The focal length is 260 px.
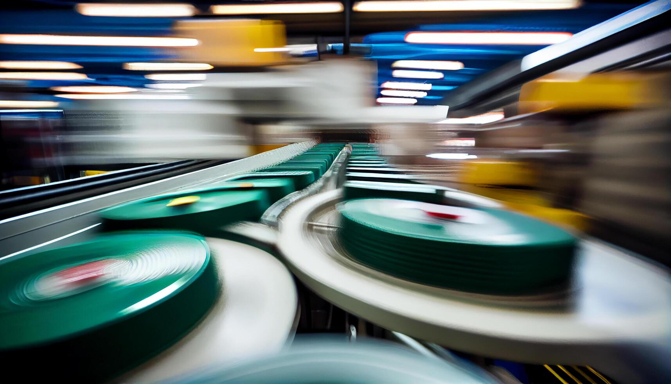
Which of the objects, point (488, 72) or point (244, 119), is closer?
point (244, 119)

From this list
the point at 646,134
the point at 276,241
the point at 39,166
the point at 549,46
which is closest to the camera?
the point at 276,241

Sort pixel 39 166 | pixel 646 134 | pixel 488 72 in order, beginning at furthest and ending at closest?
1. pixel 488 72
2. pixel 39 166
3. pixel 646 134

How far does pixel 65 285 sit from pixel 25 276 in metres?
0.08

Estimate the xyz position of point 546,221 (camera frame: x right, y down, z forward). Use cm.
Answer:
(42, 6, 52)

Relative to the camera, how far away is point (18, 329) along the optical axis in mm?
242

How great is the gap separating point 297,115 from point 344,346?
4198mm

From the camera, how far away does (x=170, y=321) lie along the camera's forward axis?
0.96 feet

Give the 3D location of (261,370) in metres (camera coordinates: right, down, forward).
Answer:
(-0.06, 0.15, 0.22)

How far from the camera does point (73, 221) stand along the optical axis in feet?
2.23

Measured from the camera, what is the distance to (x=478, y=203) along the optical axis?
0.85 meters

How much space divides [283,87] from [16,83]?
5998mm

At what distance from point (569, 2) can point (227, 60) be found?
4399mm

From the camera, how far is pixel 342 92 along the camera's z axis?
471 cm

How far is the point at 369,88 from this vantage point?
5398mm

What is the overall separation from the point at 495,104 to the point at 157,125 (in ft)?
18.8

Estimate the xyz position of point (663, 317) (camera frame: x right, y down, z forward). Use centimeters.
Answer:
(43, 17, 34)

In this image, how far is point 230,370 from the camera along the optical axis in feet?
0.74

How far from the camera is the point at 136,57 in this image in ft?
15.9

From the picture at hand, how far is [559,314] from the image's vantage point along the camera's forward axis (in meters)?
0.35

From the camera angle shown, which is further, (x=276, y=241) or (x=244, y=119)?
(x=244, y=119)

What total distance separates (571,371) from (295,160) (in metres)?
1.77

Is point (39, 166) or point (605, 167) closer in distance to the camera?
point (605, 167)
